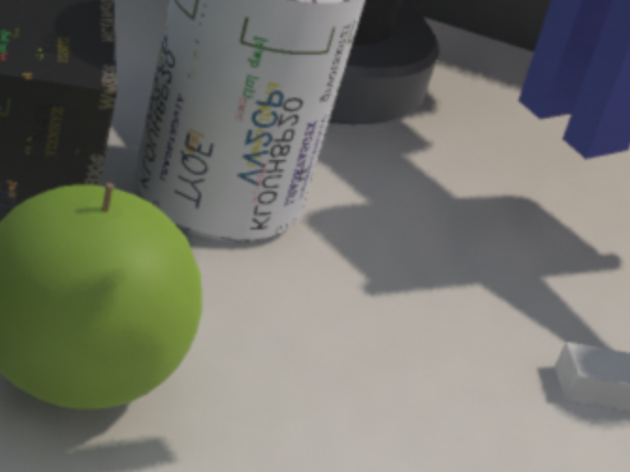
Question: camera to the jar at pixel (251, 57) distance pls
In cm, please. No need to be exact.
Answer: 52 centimeters.

Question: camera to the block at pixel (617, 380) distance pls
In cm, please. No need to be exact.
Answer: 54 centimeters.

Question: camera to the spot at pixel (582, 380) distance pls
In cm, please. No need to be exact.
Answer: 53 centimeters.

Question: camera to the spot at pixel (619, 29) distance pls
In cm, please. No need to be exact.
Answer: 38 centimeters.

